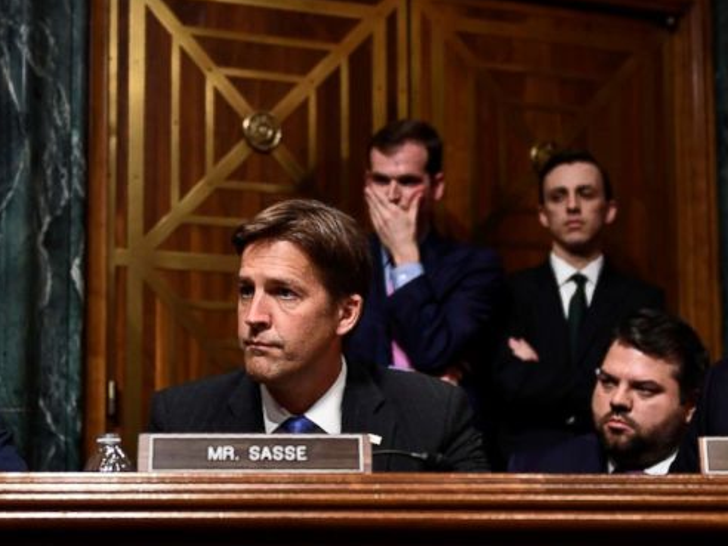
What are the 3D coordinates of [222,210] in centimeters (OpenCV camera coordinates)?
(-41, -18, 491)

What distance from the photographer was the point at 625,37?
5.53 m

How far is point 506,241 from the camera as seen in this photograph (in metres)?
5.25

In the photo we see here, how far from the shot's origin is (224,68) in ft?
16.2

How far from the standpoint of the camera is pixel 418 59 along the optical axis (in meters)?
5.23

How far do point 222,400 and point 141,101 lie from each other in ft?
6.29

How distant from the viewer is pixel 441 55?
17.3ft

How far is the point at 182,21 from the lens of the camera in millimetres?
4916

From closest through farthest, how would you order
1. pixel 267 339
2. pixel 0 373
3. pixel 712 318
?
pixel 267 339
pixel 0 373
pixel 712 318

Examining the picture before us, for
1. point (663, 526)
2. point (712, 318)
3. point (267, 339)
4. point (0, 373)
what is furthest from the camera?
point (712, 318)

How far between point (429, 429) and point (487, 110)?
2.45 metres

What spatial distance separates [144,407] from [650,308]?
4.62 ft

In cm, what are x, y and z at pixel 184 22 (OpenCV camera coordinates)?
(-52, -72, 492)

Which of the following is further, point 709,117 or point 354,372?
point 709,117

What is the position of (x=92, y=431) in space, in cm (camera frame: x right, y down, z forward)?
(-73, 42, 456)

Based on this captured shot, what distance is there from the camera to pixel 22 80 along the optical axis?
4.52 m

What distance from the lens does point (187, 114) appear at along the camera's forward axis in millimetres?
4887

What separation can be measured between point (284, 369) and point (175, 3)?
7.23ft

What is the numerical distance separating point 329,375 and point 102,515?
1424 millimetres

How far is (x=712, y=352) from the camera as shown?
5.34 m

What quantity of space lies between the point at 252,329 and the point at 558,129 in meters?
2.63

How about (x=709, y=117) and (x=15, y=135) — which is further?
(x=709, y=117)

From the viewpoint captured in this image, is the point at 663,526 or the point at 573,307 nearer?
the point at 663,526
